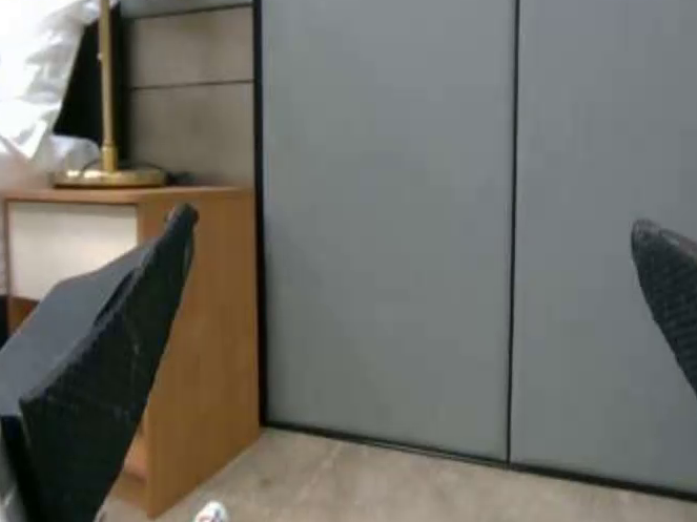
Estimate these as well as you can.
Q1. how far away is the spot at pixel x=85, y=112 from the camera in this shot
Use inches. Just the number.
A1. 50.5

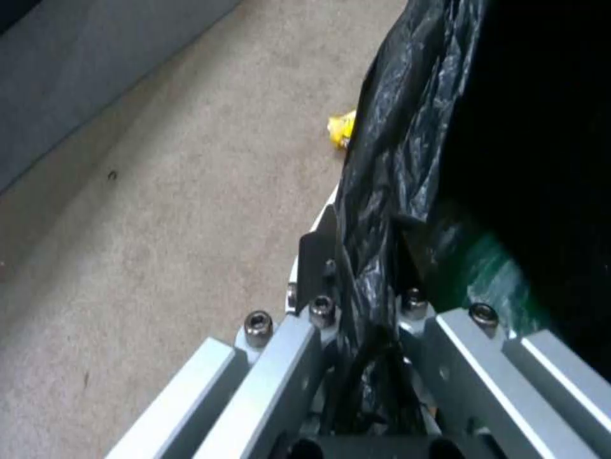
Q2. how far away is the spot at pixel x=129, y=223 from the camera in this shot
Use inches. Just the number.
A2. 19.8

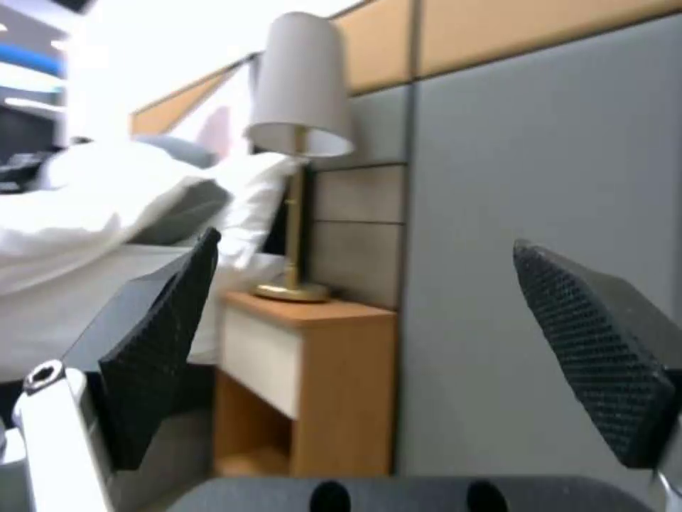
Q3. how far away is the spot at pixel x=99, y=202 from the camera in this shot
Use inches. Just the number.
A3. 29.7

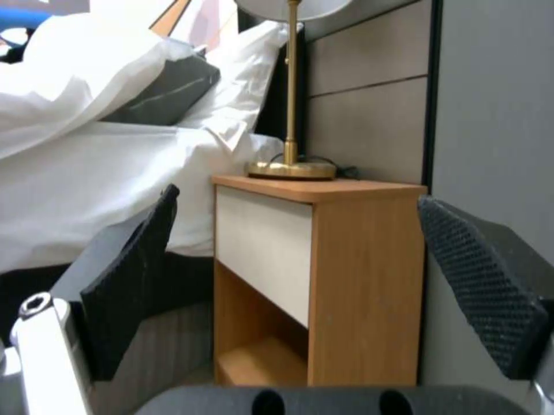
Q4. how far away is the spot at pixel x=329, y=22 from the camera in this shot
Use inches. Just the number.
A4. 31.3

